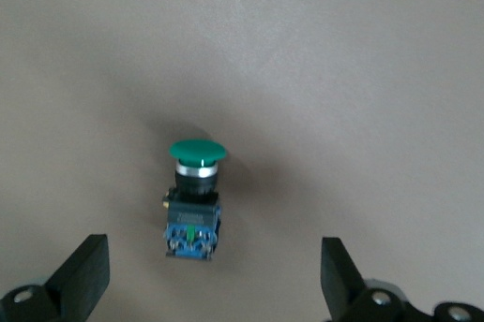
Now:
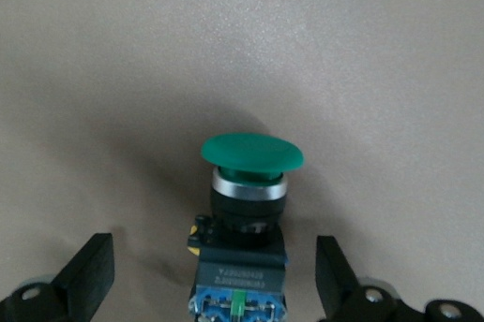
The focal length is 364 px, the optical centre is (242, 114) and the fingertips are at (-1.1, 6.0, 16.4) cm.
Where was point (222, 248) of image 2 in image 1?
[181, 202]
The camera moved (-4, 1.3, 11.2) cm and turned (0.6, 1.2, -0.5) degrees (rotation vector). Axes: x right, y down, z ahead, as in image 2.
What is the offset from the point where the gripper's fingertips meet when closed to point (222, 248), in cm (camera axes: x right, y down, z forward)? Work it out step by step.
In image 1: (181, 202)
Lens distortion: small
With the camera's turn undone = (181, 202) rotated by (-0.6, -1.2, 0.5) degrees = (172, 206)
Shift in x = 172 - 222 = -50 px
Pixels from centre = 172 - 242 = -70 px
Depth = (focal length × move right - pixels from centre × move ahead) / shift = (364 × (-4) - (-70) × 11.2) / (-50) = (-1456 - (-784)) / (-50) = -672 / (-50) = 13.4 cm
Right of the camera = (x - centre x) × depth / focal length = (222 - 242) × 13.4 / 364 = -0.7 cm
Down from the camera = (y - centre y) × depth / focal length = (248 - 114) × 13.4 / 364 = 4.9 cm
Offset = (right, down, depth) - fingertips = (-0.7, 4.9, 13.4) - (-1.1, 6.0, 16.4) = (0.4, -1.1, -3.0) cm
Between the fingers? maybe
